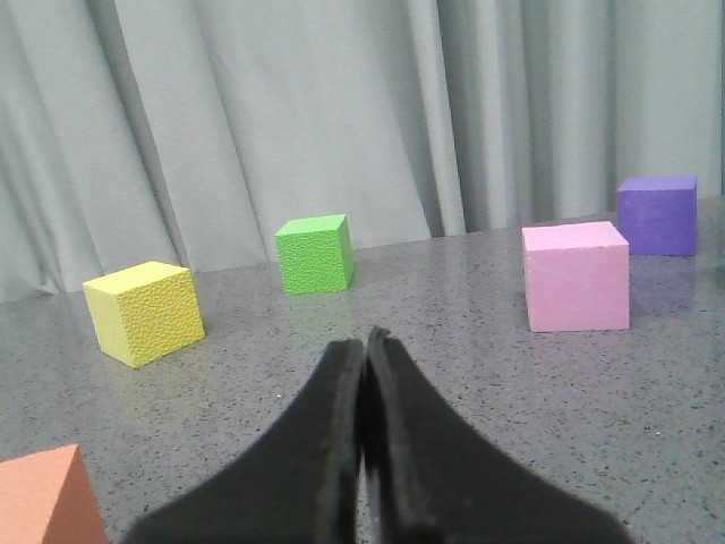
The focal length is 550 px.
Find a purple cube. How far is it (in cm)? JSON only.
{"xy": [658, 206], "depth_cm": 48.6}
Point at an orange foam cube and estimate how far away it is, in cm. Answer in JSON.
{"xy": [49, 507], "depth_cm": 17.8}
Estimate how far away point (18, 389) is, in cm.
40.8
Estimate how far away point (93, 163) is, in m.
0.600
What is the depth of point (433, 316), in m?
0.433
